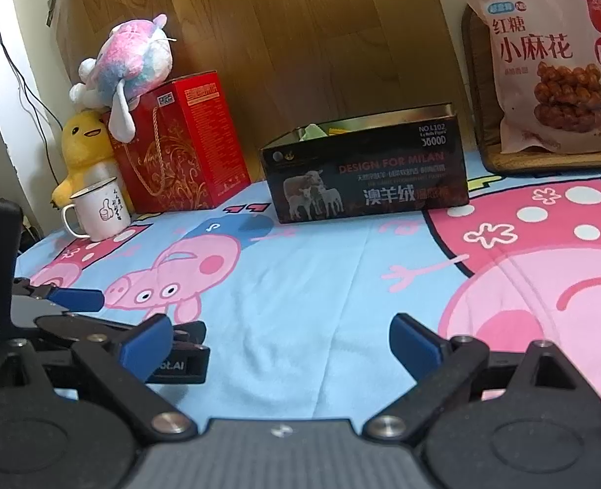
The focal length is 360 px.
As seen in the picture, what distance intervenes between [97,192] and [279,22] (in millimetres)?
385

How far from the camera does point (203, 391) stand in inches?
8.04

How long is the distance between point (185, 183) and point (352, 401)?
444 millimetres

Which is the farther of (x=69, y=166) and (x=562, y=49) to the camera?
(x=69, y=166)

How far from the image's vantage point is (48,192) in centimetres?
75.7

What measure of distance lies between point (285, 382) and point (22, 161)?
864 millimetres

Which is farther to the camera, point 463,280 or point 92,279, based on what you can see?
point 92,279

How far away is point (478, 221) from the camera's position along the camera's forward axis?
28.6 centimetres

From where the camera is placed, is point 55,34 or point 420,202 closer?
point 420,202

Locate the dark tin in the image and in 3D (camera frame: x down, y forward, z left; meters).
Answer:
(367, 176), at (-0.064, 0.340, -0.064)

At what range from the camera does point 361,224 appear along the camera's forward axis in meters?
0.343

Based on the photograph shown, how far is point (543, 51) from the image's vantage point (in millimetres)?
312

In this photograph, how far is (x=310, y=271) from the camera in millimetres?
294

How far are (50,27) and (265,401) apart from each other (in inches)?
35.79

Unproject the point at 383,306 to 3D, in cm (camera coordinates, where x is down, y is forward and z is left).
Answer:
(4.0, 23.1, -5.3)

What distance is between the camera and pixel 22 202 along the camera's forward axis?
706mm

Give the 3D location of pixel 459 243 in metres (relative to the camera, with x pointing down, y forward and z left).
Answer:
(0.000, 0.266, -0.123)

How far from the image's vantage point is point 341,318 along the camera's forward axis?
0.763ft
